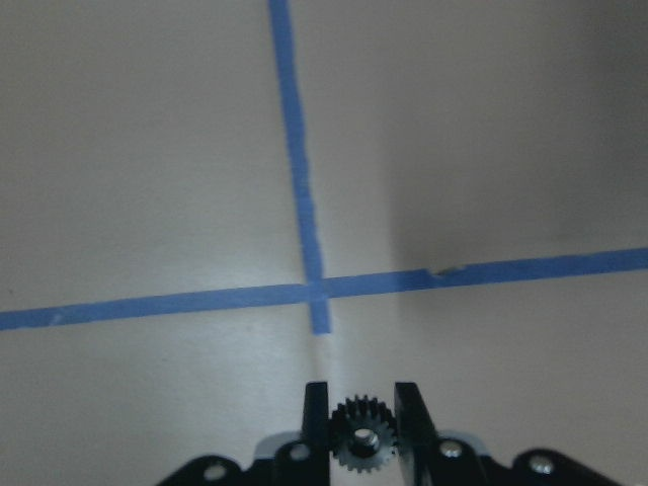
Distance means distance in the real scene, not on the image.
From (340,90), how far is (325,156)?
1.22 inches

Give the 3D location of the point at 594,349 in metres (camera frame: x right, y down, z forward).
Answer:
(0.125, 0.050, 0.218)

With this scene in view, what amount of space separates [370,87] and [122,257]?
0.149 metres

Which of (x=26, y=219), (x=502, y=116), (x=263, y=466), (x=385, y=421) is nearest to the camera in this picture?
(x=263, y=466)

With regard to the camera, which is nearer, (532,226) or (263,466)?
(263,466)

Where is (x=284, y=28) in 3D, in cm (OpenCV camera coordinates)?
(-2.0, -10.0, 21.9)

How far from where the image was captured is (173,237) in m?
0.235

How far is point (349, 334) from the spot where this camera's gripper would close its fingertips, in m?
0.071

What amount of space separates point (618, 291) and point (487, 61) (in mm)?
120

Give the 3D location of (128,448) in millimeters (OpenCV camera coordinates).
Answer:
(-106, 109, 250)

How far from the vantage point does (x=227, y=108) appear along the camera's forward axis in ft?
0.740

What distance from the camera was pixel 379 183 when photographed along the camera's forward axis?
0.726ft

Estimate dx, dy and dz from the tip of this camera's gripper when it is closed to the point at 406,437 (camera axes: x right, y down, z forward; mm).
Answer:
(11, -3, -28)

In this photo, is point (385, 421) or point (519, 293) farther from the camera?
point (519, 293)

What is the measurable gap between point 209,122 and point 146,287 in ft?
0.292

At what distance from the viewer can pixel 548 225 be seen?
215 mm

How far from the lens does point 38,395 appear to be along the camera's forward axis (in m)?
0.254

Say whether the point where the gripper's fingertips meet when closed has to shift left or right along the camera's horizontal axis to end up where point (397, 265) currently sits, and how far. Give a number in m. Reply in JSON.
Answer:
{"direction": "right", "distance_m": 0.022}

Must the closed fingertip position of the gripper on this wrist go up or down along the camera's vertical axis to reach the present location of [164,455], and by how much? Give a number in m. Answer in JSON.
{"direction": "down", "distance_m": 0.054}

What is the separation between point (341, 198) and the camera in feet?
0.735

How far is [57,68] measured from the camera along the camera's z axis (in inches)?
9.18

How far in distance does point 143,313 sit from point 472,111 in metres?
0.188

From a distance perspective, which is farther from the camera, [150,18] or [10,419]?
[10,419]

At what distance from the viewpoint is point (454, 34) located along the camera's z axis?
0.692 feet

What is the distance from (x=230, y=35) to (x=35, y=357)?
196mm

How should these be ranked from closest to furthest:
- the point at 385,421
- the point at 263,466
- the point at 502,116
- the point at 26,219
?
1. the point at 263,466
2. the point at 385,421
3. the point at 502,116
4. the point at 26,219

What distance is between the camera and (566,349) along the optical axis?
22.0cm
